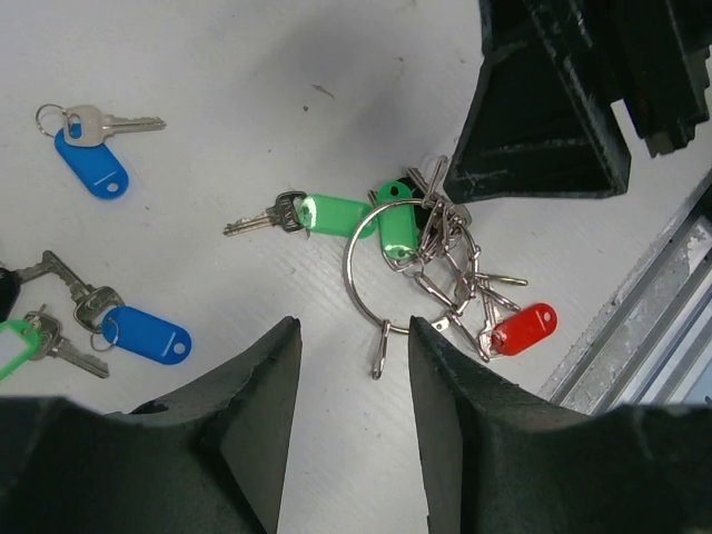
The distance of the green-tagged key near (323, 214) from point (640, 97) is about 16.7 centimetres.
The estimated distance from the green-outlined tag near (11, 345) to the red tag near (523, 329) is 29.2 centimetres.
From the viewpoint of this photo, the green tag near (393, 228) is 26.6 centimetres away.
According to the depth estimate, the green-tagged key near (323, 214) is 26.0 centimetres from the camera.
